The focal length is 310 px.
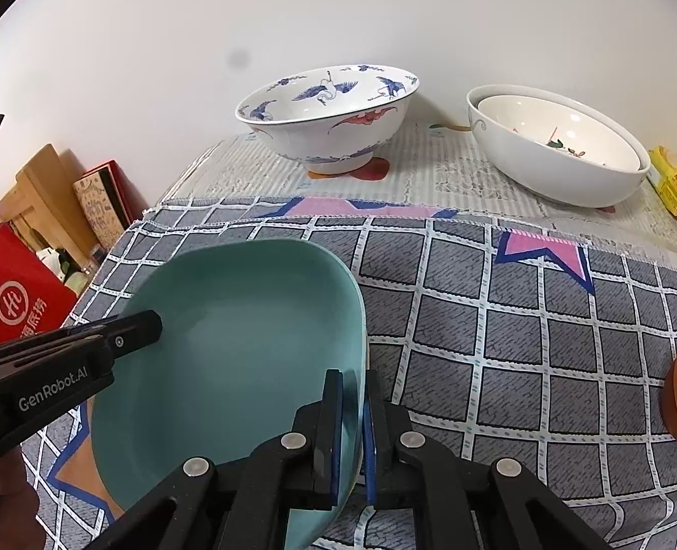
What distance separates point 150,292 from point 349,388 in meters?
0.126

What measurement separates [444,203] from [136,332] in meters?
0.240

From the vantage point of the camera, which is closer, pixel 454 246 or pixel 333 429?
pixel 333 429

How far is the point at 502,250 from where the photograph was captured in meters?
0.192

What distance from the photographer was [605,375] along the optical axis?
0.129m

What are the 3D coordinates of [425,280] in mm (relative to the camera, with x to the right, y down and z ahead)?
(55, 3, 193)

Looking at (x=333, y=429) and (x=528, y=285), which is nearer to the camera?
(x=333, y=429)

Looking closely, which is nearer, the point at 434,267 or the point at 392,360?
the point at 392,360

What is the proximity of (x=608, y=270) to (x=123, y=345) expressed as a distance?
31.2 centimetres

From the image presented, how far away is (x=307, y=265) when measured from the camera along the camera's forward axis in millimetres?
146

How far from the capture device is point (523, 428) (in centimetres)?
12.6

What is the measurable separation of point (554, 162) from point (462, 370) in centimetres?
16.5

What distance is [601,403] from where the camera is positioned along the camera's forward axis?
0.120m

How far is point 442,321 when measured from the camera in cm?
17.5

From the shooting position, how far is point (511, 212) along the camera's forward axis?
0.753 ft

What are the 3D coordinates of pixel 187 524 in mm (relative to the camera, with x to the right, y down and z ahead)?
(-31, 48, 41)

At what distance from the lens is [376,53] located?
0.307 meters

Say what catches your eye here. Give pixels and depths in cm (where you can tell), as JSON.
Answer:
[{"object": "blue-and-white crane bowl", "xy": [333, 112]}, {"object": "teal square plate", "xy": [237, 355], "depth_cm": 14.9}]
